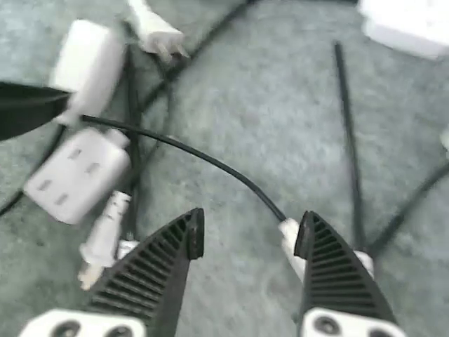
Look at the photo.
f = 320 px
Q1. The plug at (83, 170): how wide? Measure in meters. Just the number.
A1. 0.034

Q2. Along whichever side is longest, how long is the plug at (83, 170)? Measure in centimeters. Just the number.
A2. 5.6

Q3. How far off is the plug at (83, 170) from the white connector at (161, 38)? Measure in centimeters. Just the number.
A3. 8.6

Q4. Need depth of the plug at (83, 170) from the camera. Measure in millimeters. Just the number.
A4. 168

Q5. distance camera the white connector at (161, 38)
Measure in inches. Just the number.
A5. 7.2

